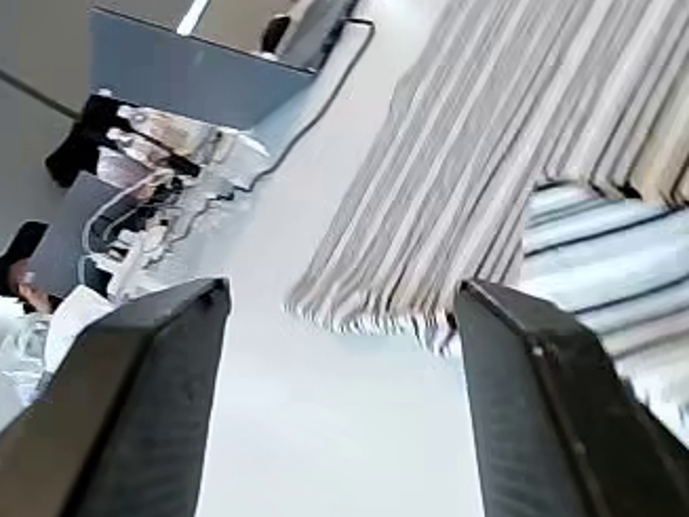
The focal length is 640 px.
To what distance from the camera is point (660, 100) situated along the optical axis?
0.732 feet

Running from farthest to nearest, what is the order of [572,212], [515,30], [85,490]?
[515,30] → [572,212] → [85,490]

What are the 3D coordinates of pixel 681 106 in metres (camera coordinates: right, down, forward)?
(0.113, -0.051, 0.213)

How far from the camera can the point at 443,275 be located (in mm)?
294

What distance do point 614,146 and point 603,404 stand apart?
7.59 inches

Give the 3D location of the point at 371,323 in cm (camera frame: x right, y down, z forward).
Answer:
(1.4, 3.4, 33.1)

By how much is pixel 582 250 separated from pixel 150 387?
16.6cm

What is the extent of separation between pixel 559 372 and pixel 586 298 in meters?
0.138

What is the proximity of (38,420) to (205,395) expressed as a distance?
30 mm

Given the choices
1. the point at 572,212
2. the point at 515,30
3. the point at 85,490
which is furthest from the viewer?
the point at 515,30

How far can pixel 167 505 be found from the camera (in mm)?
75

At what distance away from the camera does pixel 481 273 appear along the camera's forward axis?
26.5 cm

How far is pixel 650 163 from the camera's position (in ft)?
0.692

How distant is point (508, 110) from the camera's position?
0.322 m

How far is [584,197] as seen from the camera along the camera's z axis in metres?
0.215

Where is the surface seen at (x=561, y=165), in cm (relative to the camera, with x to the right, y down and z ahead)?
(8.8, -3.7, 25.6)

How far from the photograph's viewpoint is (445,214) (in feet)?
1.067

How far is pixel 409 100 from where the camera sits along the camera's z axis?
0.467 metres

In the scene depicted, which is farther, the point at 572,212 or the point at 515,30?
the point at 515,30

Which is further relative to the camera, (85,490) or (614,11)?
(614,11)

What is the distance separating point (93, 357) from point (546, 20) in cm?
33.2

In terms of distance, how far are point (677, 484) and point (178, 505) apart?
5.6cm
